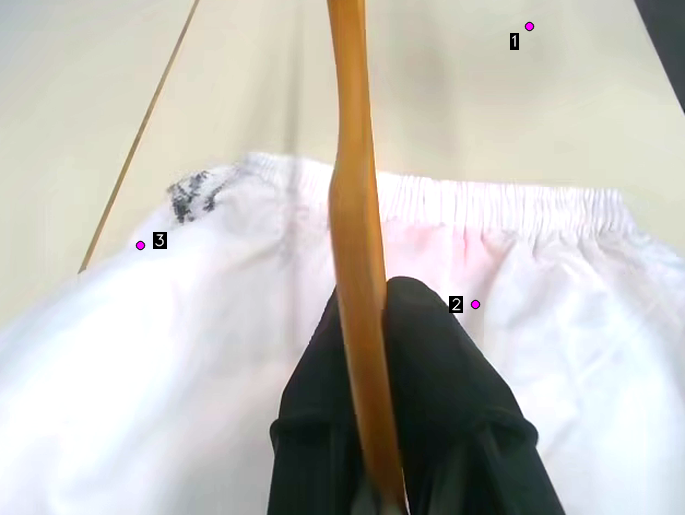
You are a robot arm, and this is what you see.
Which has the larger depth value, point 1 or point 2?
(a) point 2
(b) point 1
b
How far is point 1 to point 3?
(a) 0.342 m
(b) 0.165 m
a
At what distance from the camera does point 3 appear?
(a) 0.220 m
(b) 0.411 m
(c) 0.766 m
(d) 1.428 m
a
